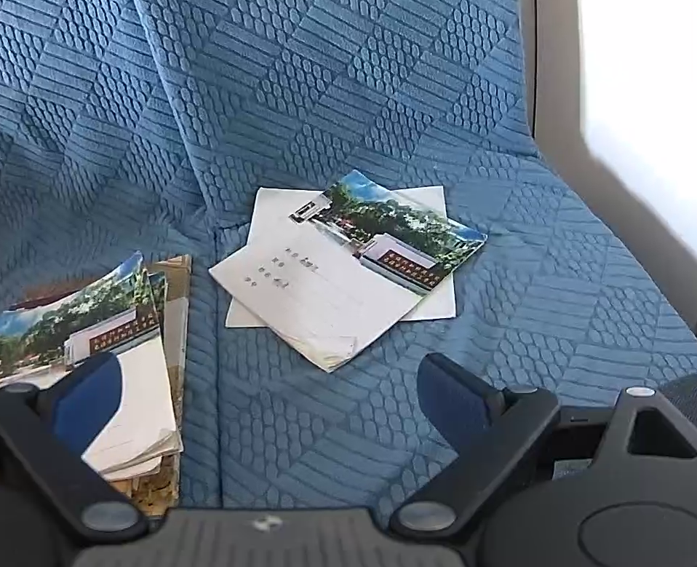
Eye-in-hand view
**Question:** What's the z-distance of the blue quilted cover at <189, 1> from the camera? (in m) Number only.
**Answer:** 0.394

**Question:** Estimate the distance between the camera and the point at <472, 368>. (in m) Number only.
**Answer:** 0.380

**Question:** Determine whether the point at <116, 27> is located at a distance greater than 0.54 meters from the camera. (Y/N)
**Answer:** N

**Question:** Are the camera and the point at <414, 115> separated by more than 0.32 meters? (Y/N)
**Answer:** Y

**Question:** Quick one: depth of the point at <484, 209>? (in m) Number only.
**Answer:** 0.500

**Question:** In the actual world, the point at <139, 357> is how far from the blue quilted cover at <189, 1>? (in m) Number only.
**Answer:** 0.296

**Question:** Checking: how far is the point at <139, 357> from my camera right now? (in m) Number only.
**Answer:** 0.371

